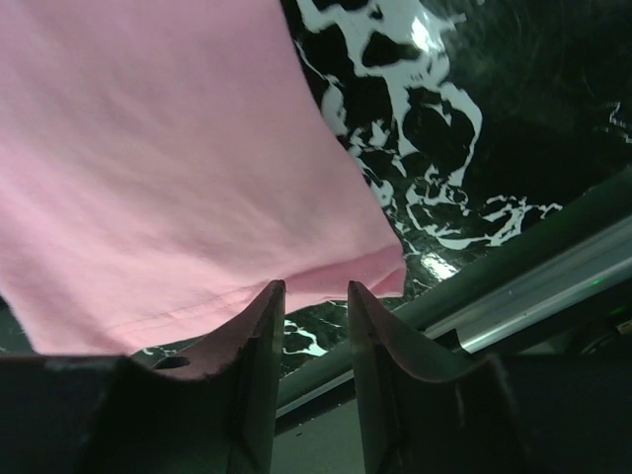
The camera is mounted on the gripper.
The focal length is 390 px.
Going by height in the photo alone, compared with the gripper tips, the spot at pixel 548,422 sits lower.
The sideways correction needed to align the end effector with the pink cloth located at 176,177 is 2.1 inches left.
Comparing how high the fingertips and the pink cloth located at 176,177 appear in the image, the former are lower.
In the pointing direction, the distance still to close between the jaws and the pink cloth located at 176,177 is 1.2 inches.
